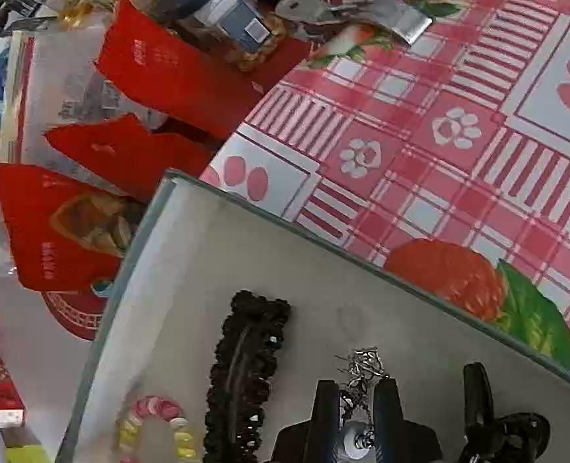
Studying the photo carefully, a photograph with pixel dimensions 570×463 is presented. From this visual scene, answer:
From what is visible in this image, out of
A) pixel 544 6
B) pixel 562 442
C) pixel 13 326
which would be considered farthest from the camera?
pixel 13 326

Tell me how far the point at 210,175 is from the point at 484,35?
0.143 m

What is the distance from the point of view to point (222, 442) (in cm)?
14.7

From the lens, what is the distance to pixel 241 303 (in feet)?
0.513

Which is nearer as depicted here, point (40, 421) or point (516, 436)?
point (516, 436)

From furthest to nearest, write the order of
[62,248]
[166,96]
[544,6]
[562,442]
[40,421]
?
[40,421] → [62,248] → [166,96] → [544,6] → [562,442]

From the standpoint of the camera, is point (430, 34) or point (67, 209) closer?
point (430, 34)

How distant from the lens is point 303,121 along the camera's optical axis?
18.3cm

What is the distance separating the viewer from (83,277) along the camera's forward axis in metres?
0.388

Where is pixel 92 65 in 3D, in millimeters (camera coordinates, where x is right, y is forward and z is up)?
(-286, 510, 246)

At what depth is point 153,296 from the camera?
182mm

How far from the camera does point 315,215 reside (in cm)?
16.5

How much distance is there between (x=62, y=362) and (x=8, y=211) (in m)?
1.138

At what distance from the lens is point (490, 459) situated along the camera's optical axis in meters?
0.091

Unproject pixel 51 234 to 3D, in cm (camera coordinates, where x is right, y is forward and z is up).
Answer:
(-24.2, 37.0, 0.5)

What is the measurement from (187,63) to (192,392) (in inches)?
13.07

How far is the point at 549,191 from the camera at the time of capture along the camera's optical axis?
4.57 inches

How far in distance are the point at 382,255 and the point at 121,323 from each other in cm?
12.0

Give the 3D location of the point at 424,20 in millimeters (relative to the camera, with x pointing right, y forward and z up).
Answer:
(59, 162, 100)

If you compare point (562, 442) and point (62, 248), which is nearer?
point (562, 442)

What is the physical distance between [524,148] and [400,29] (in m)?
0.081

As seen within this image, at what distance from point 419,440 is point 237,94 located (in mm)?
401

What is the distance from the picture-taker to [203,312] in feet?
0.579
